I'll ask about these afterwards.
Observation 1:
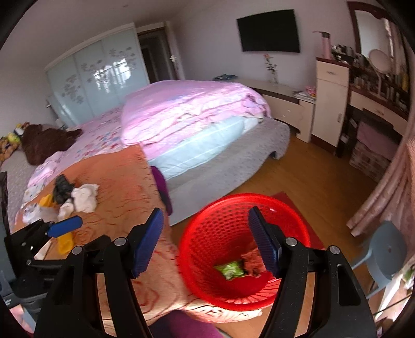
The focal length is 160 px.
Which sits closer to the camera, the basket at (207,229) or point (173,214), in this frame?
the basket at (207,229)
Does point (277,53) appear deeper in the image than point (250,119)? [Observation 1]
yes
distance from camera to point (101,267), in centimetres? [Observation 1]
5.8cm
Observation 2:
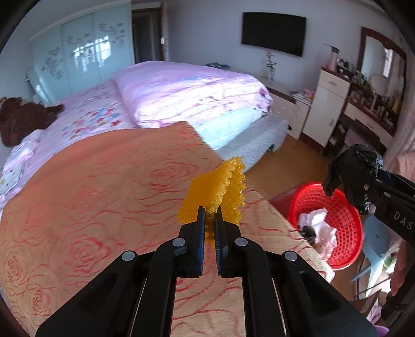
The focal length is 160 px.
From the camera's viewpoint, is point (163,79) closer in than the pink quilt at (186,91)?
no
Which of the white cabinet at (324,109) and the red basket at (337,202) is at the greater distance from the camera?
the white cabinet
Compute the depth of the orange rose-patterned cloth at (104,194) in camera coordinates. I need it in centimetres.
21.6cm
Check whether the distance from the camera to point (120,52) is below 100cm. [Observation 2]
no
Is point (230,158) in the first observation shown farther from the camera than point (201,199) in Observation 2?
yes
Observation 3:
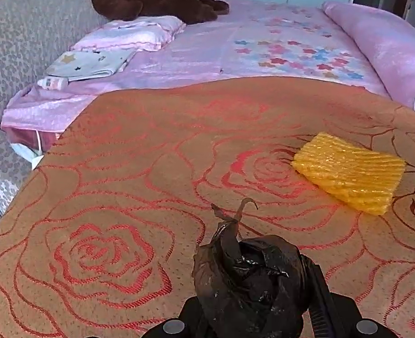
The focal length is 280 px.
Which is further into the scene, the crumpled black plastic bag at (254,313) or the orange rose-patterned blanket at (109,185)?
the orange rose-patterned blanket
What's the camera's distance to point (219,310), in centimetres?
7.6cm
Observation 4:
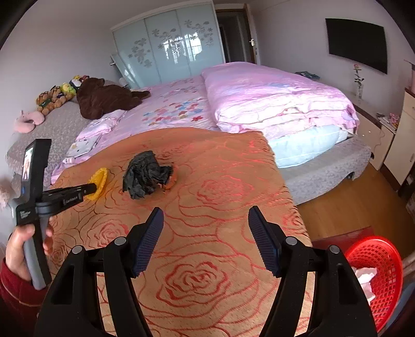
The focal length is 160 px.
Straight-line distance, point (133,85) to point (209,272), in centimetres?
382.8cm
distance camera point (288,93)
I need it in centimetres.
58.3cm
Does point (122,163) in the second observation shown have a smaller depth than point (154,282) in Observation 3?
no
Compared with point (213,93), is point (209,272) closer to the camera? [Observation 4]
yes
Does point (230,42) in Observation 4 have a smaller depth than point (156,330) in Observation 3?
no
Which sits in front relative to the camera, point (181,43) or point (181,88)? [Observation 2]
point (181,88)
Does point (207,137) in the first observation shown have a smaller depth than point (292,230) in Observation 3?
no
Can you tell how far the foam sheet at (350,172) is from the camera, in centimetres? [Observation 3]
18.3cm
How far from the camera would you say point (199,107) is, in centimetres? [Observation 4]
89.1cm
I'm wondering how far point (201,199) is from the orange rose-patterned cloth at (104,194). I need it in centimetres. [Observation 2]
18.4cm
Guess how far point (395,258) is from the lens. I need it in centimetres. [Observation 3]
14.5cm
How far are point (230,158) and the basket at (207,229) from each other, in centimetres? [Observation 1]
61.9cm
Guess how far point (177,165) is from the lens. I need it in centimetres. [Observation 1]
81.2cm
